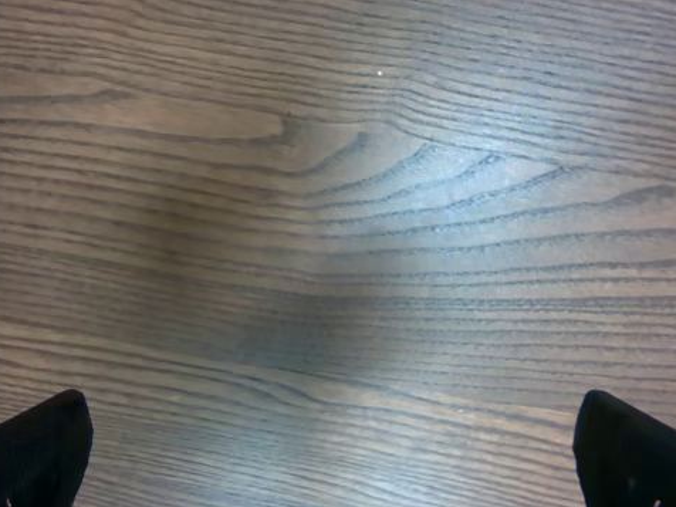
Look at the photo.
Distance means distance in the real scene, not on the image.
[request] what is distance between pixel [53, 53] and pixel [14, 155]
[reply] The distance from pixel [53, 53] to pixel [14, 155] is 5.2 centimeters.
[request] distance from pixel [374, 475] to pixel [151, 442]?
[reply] Taking depth into account, pixel [374, 475] and pixel [151, 442] are 11.8 centimeters apart.
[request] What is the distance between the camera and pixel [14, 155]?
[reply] The distance from the camera to pixel [14, 155] comes out to 21.6 centimeters.
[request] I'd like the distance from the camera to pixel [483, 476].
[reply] The camera sees pixel [483, 476] at a depth of 24.1 centimeters.
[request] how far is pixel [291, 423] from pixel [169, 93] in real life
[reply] Measured point to point, pixel [169, 93] and pixel [291, 423] are 17.3 centimeters apart.
